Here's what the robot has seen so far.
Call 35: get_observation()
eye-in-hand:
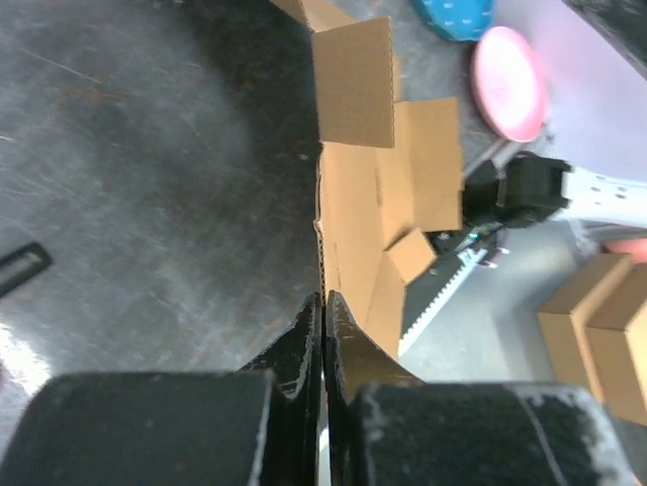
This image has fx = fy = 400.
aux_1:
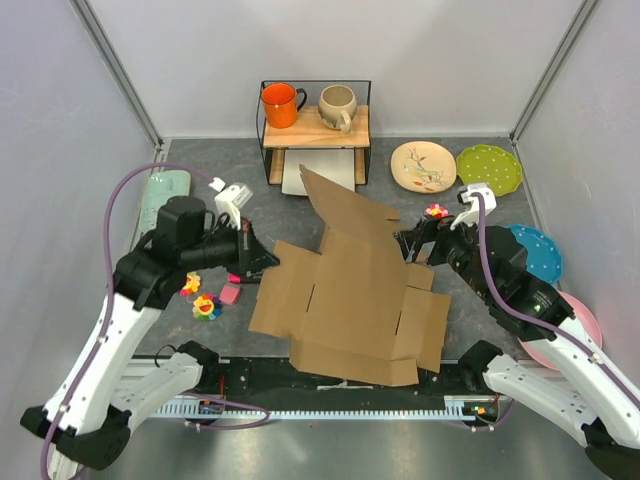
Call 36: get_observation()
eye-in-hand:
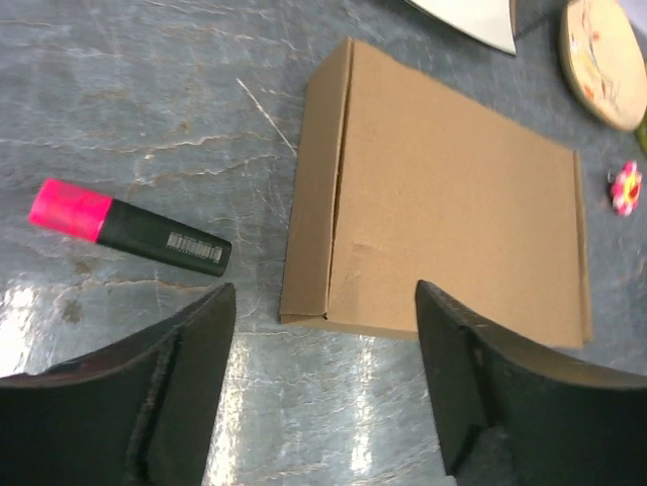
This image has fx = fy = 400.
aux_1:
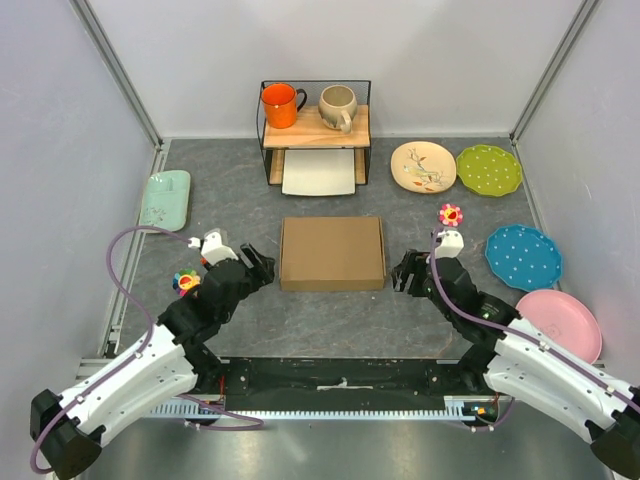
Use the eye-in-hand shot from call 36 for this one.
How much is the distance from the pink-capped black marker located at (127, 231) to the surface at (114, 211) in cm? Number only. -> 1.3
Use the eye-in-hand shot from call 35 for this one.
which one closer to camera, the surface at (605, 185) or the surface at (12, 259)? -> surface at (12, 259)
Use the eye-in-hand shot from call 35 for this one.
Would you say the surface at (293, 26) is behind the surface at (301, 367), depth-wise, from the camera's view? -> Yes.
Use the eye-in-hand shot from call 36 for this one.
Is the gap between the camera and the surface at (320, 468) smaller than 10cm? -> No.
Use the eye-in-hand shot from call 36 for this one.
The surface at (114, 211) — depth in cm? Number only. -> 21.6
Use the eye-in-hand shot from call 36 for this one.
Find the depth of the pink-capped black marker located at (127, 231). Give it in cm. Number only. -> 21.8
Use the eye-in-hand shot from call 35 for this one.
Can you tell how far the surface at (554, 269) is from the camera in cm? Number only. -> 73.7
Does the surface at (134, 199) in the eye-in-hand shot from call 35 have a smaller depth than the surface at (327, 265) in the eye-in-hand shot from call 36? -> No.
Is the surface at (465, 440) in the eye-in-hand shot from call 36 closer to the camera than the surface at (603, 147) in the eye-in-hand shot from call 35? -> Yes.
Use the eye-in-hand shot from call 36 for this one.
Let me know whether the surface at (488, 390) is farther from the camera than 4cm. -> Yes.
